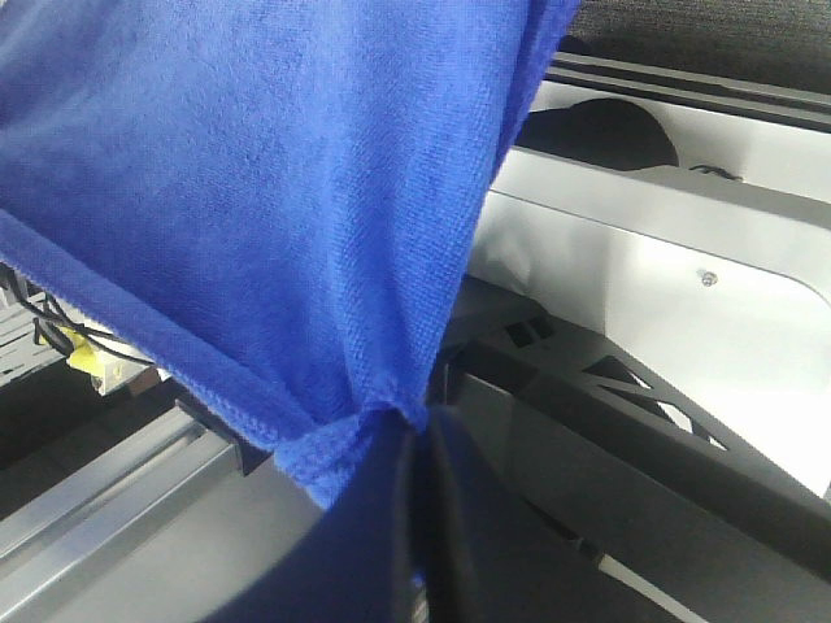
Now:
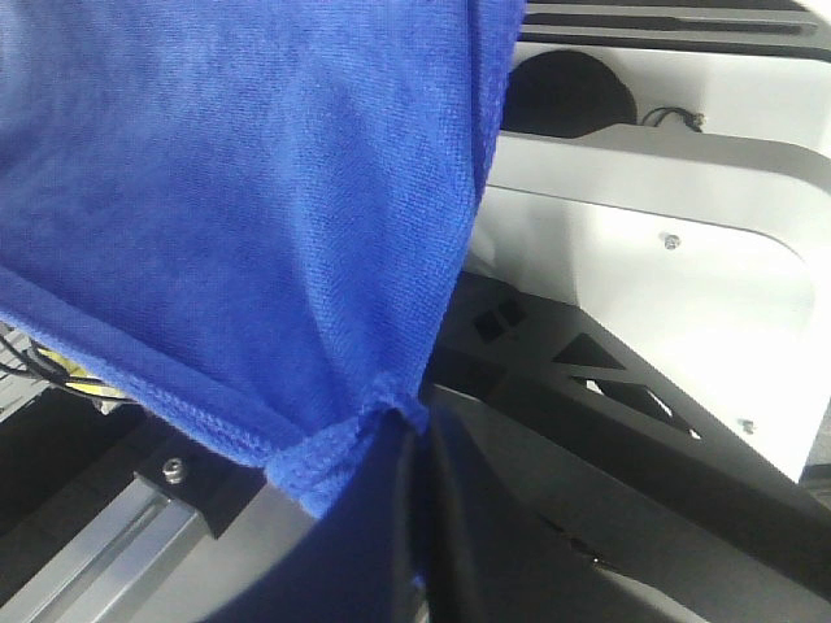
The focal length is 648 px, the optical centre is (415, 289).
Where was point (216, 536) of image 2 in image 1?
[246, 473]
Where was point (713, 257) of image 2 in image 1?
[745, 298]
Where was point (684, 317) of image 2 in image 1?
[708, 356]
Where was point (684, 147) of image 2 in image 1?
[728, 191]
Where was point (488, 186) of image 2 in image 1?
[534, 205]
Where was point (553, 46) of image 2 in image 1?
[605, 93]
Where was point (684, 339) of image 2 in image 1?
[705, 378]
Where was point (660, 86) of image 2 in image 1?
[703, 144]
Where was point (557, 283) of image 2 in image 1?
[586, 310]
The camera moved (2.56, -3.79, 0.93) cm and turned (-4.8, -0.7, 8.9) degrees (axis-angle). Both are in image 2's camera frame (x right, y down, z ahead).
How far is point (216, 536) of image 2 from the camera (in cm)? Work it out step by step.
Same point in image 1: (246, 473)
Lens distortion: small
Corrected for the turn = (246, 473) rotated by (4.8, 0.7, -8.9) degrees = (283, 438)
Parallax in y = 438 - 536 = -98 px
Pixels from centre = 438 - 289 = 149 px
Depth = (focal length × move down - pixels from centre × move ahead) / parallax = (648 × (-3.79) - 149 × 0.93) / (-98) = (-2455.92 - 138.57) / (-98) = -2594.49 / (-98) = 26.5 cm
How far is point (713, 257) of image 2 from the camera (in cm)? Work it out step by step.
Same point in image 1: (745, 298)
Lens distortion: small
Corrected for the turn = (745, 298) rotated by (4.8, 0.7, -8.9) degrees = (750, 191)
Parallax in y = 191 - 257 = -66 px
Pixels from centre = 191 - 289 = -98 px
Depth = (focal length × move down - pixels from centre × move ahead) / parallax = (648 × (-3.79) - (-98) × 0.93) / (-66) = (-2455.92 - (-91.14)) / (-66) = -2364.78 / (-66) = 35.8 cm
